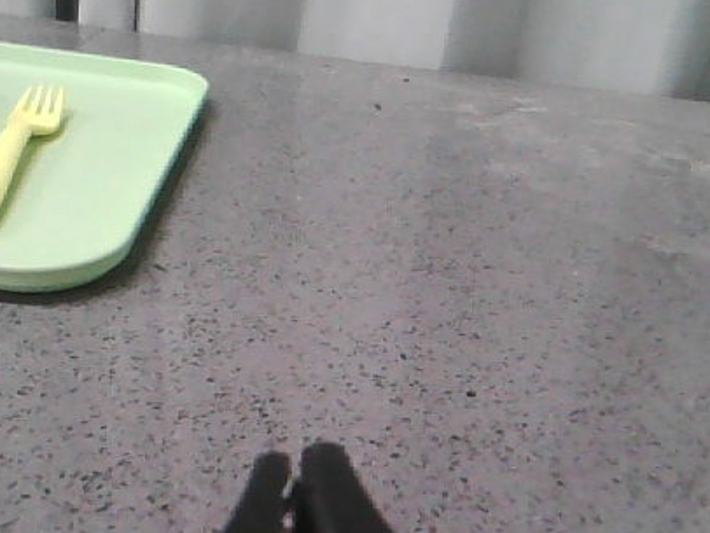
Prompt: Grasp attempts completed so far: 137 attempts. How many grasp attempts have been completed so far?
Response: 137 attempts

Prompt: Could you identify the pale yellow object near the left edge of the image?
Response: It is a fork.

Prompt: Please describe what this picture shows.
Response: The picture shows a speckled grey surface with a pale green tray holding a yellow fork at the left, and the dark tips of a gripper at the bottom edge.

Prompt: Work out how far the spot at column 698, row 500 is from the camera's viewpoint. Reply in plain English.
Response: The distance from the camera to the spot at column 698, row 500 comes out to 25 cm.

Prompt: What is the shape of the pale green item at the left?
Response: Rectangular with rounded corners

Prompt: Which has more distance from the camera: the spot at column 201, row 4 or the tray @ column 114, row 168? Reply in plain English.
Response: Comparing the spot at column 201, row 4 and the tray @ column 114, row 168, the more distant object is the spot at column 201, row 4.

